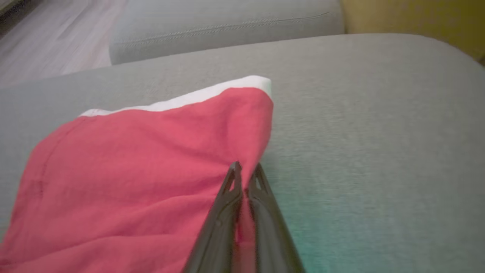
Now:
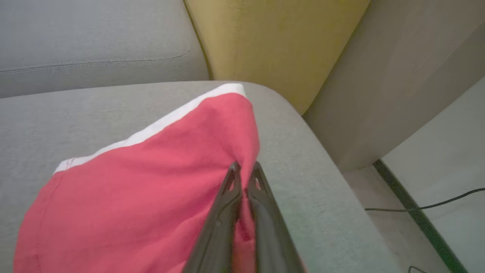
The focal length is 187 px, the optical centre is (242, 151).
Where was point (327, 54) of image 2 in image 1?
out of view
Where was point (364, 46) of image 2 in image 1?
out of view
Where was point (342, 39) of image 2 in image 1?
out of view
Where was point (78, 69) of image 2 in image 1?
[227, 34]
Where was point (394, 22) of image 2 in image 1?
out of view
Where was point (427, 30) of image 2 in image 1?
out of view
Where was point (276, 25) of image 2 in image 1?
out of view
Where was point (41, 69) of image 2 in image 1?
[199, 35]
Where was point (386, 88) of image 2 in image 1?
out of view
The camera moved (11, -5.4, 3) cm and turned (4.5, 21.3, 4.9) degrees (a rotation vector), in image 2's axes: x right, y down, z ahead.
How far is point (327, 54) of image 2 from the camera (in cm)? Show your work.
In image 1: out of view, so can't triangulate
Estimated depth ≈ 42.4 cm
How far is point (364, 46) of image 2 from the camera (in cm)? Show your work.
In image 1: out of view, so can't triangulate
Estimated depth ≈ 40.2 cm
